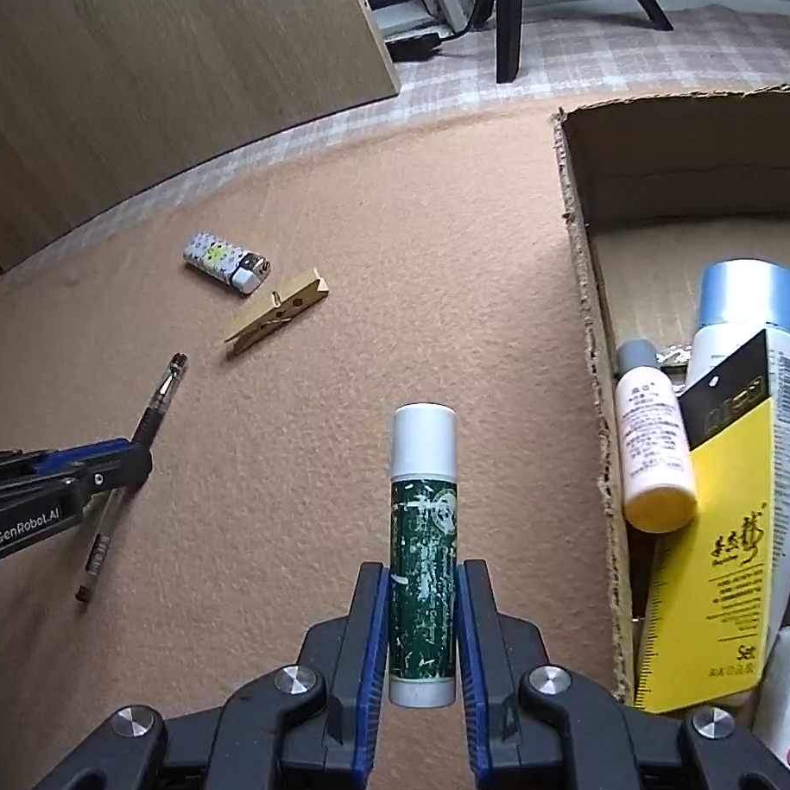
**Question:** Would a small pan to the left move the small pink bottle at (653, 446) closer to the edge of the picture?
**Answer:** Yes.

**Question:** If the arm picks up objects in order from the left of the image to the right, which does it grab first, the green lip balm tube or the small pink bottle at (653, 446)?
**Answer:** The green lip balm tube.

